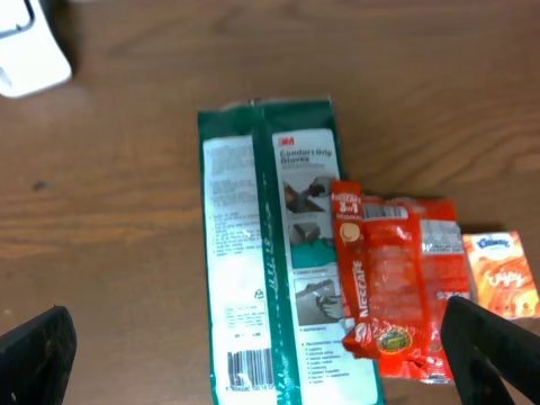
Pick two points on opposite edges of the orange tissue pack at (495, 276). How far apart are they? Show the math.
True size: about 5.4 cm
Opposite edges: (470, 281), (530, 271)
Apparent size = sqrt((530 - 470)^2 + (281 - 271)^2) = 61 px
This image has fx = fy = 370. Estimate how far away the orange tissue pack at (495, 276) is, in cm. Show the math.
Distance from the camera = focal length * true size / apparent size = 370 * 5.4 / 61 = 32.8 cm
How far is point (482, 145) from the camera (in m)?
0.39
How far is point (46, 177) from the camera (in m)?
0.40
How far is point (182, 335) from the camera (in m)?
0.33
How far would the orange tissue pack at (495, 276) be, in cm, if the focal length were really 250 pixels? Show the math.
Distance from the camera = focal length * true size / apparent size = 250 * 5.4 / 61 = 22.1 cm
